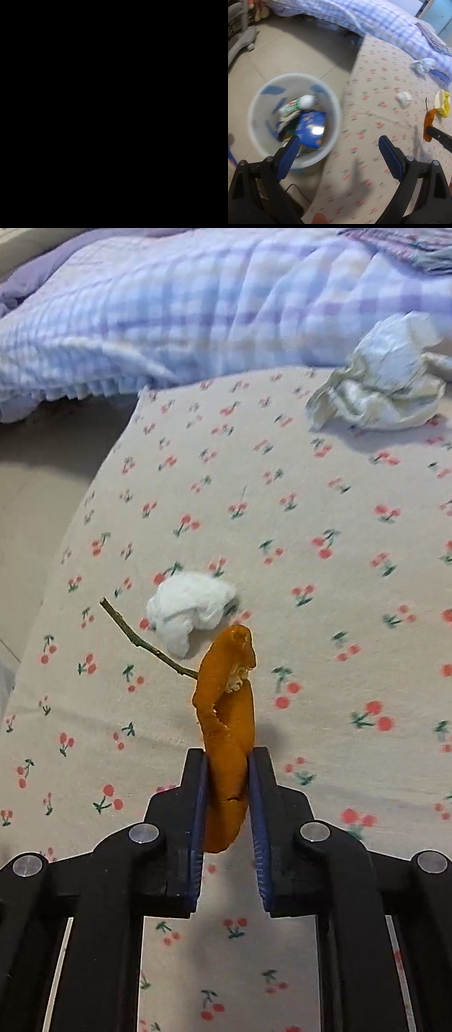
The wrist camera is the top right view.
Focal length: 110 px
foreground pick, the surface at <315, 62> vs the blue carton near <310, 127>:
The blue carton near <310, 127>
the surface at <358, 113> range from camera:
19.7 cm
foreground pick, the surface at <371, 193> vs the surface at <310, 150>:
The surface at <371, 193>
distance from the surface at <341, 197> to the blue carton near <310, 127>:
16.4 cm
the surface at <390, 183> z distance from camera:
15.5 cm
